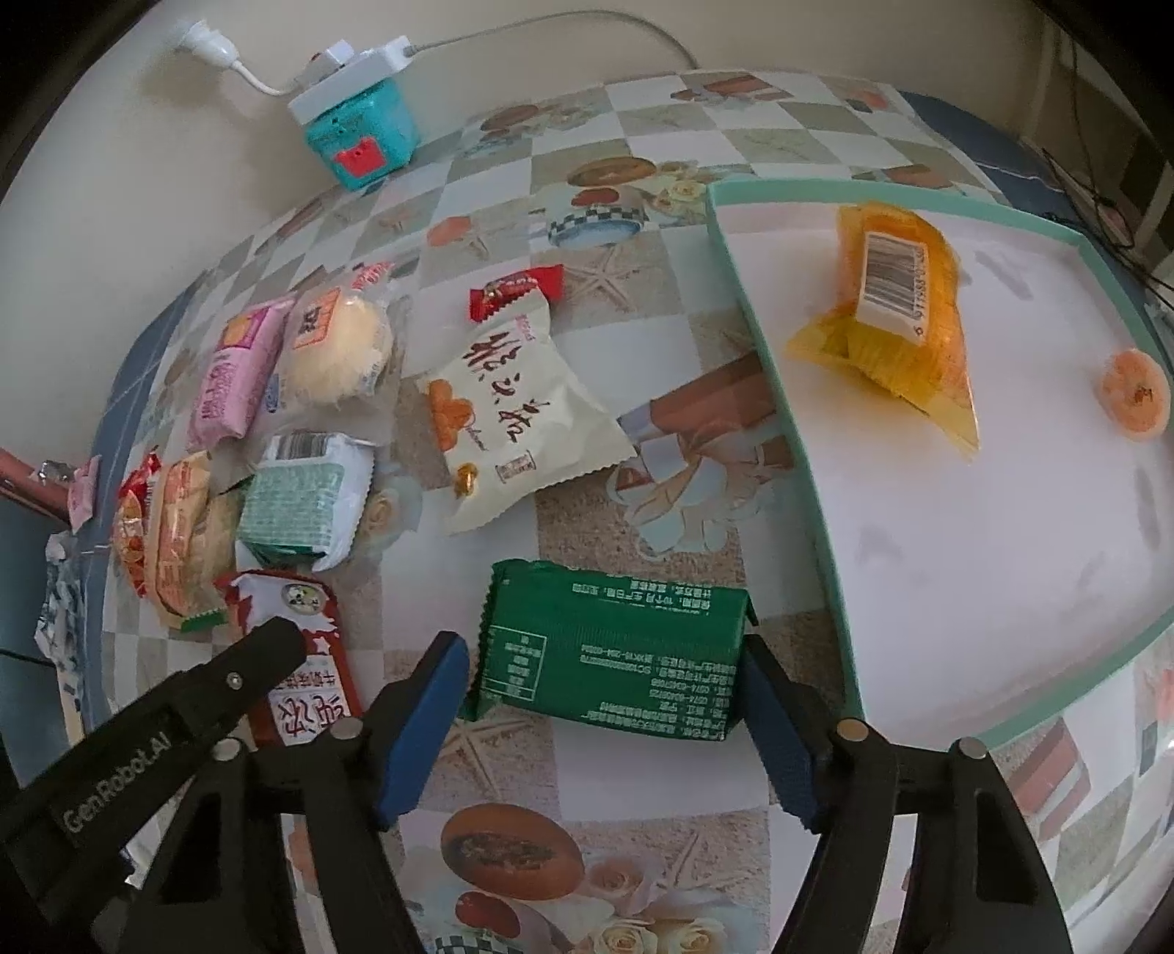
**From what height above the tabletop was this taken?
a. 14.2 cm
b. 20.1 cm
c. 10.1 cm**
a

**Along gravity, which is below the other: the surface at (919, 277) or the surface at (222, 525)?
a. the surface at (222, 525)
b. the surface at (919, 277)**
a

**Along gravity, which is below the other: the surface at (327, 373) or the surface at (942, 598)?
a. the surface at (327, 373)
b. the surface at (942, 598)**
b

